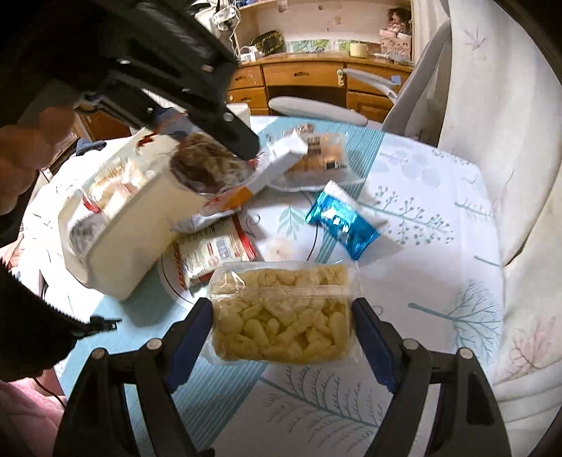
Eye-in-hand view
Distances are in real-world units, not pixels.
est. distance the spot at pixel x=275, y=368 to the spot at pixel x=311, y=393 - 4 centimetres
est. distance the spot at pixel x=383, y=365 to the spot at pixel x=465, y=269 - 19 centimetres
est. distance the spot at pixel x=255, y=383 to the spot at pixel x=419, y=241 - 21 centimetres
